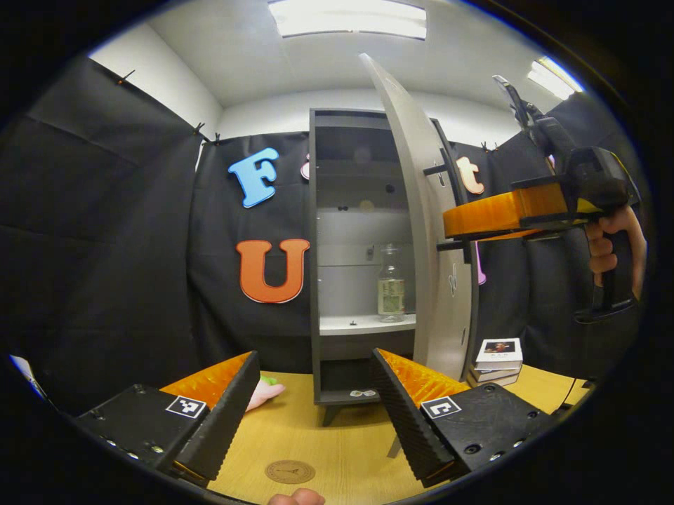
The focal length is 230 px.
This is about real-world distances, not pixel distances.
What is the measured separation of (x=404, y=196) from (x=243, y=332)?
861mm

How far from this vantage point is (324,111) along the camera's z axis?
0.494 m

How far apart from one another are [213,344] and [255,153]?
1.050m

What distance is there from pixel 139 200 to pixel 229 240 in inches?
17.42

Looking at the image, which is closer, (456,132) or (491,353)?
(491,353)

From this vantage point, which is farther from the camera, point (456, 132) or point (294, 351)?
point (456, 132)

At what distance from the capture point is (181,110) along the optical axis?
988 mm

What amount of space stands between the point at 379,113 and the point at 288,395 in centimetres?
103.1

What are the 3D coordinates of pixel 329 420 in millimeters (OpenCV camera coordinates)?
(-8, 504, 436)

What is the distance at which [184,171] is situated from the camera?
789 mm

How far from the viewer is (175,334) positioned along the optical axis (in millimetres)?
676

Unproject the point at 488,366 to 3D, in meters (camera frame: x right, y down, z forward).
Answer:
(0.459, 0.379, 0.473)

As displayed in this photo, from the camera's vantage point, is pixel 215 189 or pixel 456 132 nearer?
pixel 215 189

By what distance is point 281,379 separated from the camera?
731 millimetres

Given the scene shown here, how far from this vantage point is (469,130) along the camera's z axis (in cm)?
116.3

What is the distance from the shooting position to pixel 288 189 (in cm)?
94.5

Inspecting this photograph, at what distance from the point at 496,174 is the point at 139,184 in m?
1.731

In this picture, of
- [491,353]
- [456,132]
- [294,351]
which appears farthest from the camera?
[456,132]

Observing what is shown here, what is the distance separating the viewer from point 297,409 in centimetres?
51.4

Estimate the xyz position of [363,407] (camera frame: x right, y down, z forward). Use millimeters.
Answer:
(89, 520, 513)

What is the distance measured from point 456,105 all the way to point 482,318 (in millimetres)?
1669

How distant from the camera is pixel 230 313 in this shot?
32.24 inches

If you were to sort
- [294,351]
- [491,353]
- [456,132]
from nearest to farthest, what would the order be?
[491,353], [294,351], [456,132]
